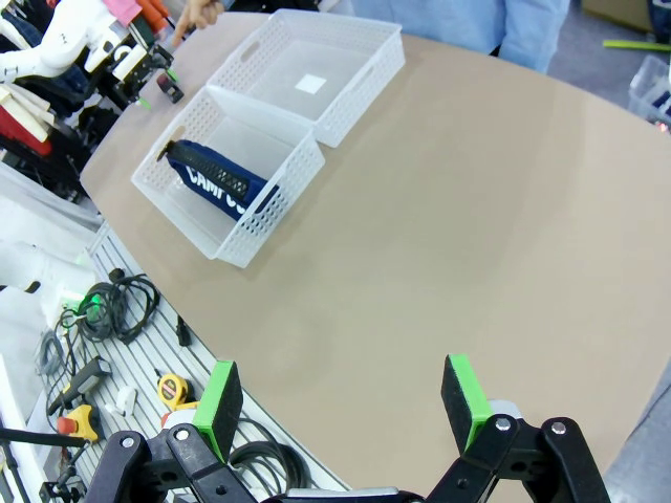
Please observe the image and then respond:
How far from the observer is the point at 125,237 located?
66.1cm

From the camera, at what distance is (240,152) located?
0.610 meters

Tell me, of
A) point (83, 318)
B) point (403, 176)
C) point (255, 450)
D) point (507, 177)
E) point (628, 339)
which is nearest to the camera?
point (628, 339)

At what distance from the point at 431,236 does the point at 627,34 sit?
210.6 cm

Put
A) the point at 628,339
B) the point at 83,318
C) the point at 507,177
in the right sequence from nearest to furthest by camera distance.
the point at 628,339
the point at 507,177
the point at 83,318

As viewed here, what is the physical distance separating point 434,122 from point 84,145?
2.972 meters

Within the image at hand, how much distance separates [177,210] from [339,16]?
423 mm

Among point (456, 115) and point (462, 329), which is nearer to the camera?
point (462, 329)

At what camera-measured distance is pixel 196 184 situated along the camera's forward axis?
1.857 ft

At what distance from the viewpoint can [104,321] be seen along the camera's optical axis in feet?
2.540

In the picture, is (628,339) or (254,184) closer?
(628,339)

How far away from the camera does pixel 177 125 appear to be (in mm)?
605

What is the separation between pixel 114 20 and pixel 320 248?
0.667 m

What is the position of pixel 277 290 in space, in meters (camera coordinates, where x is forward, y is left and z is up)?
(0.494, 0.077, -0.042)

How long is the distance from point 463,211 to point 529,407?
23.7 centimetres

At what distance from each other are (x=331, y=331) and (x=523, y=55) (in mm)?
511

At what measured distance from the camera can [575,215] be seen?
15.12 inches

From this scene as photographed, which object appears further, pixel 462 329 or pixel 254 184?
pixel 254 184

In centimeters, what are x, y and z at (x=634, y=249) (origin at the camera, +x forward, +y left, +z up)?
(34.2, -34.2, 1.0)

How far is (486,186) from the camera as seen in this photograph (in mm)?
436

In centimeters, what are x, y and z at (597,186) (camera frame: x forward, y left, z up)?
(38.3, -31.8, 8.9)

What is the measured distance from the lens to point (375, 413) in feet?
1.291

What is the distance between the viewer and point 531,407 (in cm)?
33.6
